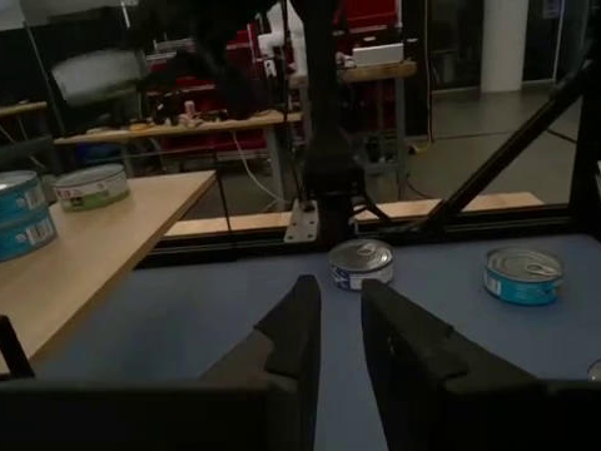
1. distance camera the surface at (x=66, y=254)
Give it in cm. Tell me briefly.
Somewhere near 37.0cm.
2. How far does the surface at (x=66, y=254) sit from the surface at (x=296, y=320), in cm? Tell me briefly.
I get 36.0cm.
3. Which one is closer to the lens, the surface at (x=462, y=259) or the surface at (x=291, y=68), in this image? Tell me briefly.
The surface at (x=462, y=259).
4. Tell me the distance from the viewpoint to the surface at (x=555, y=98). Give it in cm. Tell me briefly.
51.9cm, roughly.
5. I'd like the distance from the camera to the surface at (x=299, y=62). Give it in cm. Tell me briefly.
253.3cm or so.
